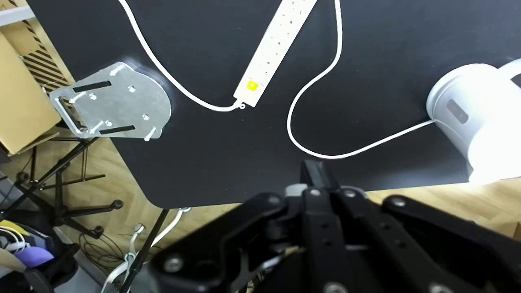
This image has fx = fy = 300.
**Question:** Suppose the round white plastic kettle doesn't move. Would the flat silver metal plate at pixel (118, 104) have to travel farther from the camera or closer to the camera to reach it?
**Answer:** closer

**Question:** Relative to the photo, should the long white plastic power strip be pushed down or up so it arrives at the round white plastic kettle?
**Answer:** down

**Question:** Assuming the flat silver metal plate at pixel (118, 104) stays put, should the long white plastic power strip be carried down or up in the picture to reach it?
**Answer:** down

